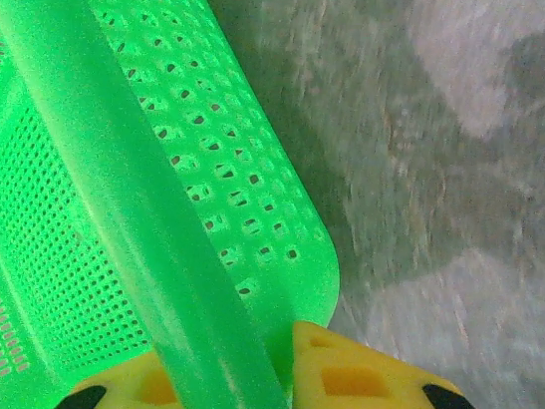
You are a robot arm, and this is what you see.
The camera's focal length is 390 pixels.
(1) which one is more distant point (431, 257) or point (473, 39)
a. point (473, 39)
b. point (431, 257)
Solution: b
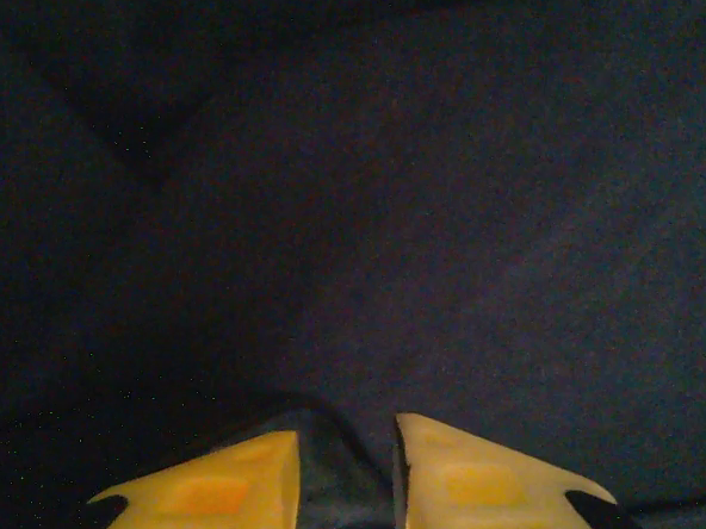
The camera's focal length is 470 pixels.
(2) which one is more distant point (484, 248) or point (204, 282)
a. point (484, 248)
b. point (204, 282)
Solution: a
